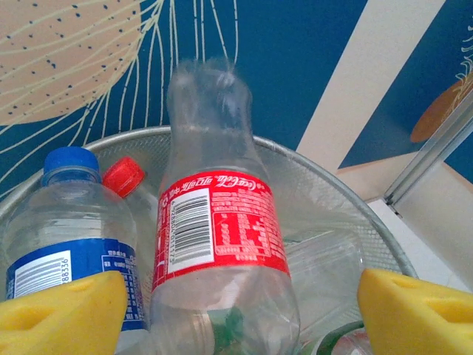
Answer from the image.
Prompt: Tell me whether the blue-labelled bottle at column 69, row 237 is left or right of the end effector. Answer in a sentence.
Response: Measured against the claw, the blue-labelled bottle at column 69, row 237 lies left.

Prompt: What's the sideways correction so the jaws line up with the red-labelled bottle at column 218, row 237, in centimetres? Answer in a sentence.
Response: In the left-right direction, the red-labelled bottle at column 218, row 237 is displaced from the claw by 0.9 cm to the left.

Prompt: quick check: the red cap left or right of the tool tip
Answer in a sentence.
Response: The side of the gripper that the red cap is on is the left.

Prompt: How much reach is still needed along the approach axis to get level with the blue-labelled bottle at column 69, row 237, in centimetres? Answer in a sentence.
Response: Along where the gripper points, the separation between its tips and the blue-labelled bottle at column 69, row 237 is 3.6 cm.

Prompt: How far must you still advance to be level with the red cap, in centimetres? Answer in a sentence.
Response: Along the tool axis, the red cap sits beyond the tool tip by 10.2 cm.

